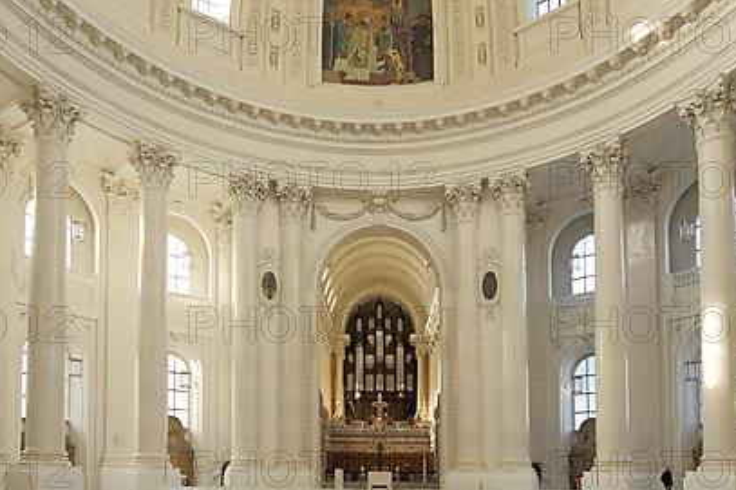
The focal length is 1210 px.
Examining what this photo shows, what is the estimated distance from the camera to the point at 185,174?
37400 millimetres

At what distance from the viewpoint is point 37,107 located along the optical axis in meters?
28.1

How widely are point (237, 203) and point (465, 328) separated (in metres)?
7.98

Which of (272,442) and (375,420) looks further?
(375,420)

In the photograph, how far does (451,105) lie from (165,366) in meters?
12.4

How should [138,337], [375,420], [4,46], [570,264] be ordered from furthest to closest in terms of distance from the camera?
[375,420] > [570,264] > [138,337] > [4,46]

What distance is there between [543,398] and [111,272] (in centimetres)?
1451

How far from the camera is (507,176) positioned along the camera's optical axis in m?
36.6

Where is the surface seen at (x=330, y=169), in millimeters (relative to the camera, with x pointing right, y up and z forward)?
(-1204, 2409, 38470)

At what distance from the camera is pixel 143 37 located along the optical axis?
33.2 metres

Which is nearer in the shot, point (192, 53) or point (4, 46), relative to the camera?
point (4, 46)

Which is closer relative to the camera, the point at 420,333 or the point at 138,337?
the point at 138,337

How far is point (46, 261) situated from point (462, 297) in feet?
46.8

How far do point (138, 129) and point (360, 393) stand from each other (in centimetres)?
3289

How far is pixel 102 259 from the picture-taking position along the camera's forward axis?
3624cm

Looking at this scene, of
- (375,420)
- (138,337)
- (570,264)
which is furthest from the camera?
(375,420)

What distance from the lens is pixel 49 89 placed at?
28.2 metres

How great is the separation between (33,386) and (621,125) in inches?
641

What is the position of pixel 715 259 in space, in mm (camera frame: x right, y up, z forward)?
(7797, -324, 27289)

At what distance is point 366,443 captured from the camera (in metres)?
53.5

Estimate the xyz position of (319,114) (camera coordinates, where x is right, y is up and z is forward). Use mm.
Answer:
(-1529, 4079, 37979)

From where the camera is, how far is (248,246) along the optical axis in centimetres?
3690

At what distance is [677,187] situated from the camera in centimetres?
3610
